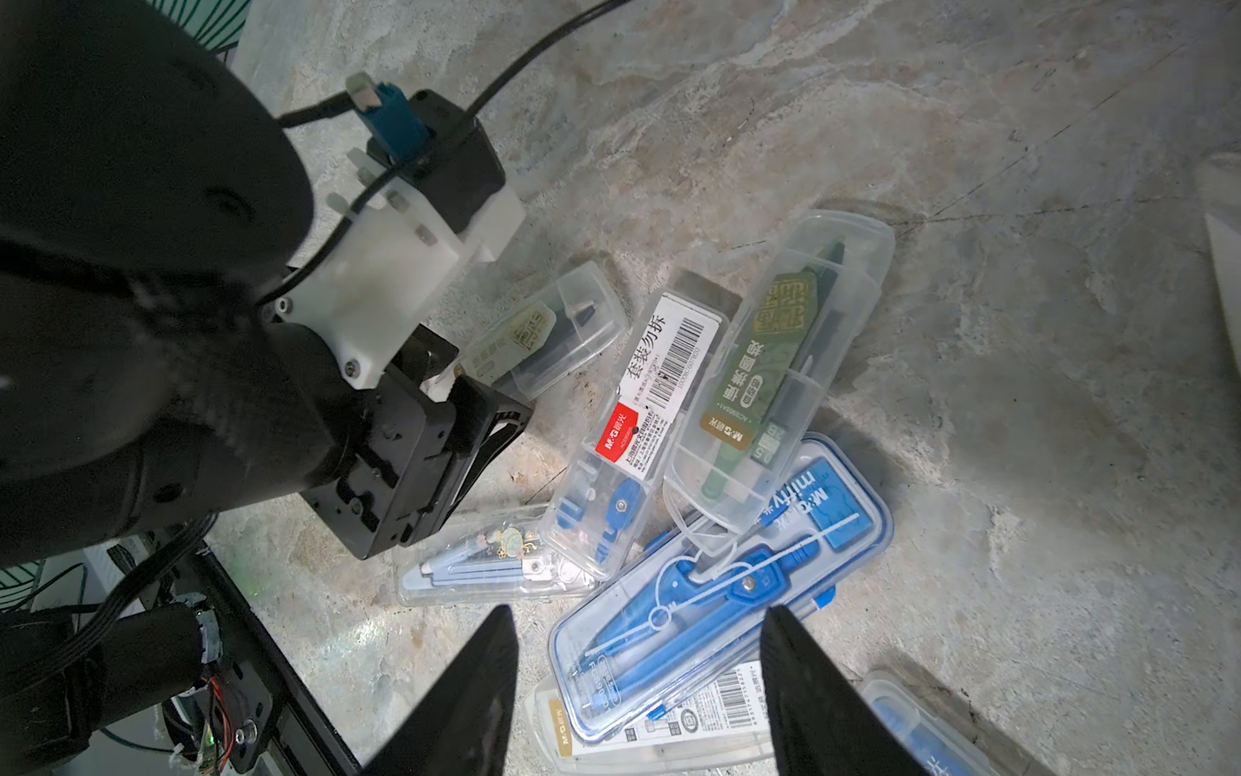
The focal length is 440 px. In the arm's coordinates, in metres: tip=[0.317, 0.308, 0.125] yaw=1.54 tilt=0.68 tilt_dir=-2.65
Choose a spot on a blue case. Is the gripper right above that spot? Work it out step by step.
Blue case: pixel (666, 628)
Where the gripper would land: (715, 540)
Gap right in the picture: about -0.024 m
Gap up in the picture: about -0.038 m
Picture right, in the arm's axes = (cos(yaw), sin(yaw)) = (cos(1.54), sin(1.54)) = (0.031, 1.000)
Picture up, in the arm's axes = (-sin(yaw), cos(yaw)) = (-1.000, 0.031)
Move = gap right * picture right + gap up * picture up = -0.024 * (0.031, 1.000) + (-0.038) * (-1.000, 0.031) = (0.037, -0.025) m
Goal = tip + move = (0.317, 0.308) + (0.037, -0.025) = (0.354, 0.283) m
Distance to move = sqrt(0.037^2 + (-0.025)^2) = 0.045 m
Lined up (within 0.02 m)? 0.045 >= 0.02, so no
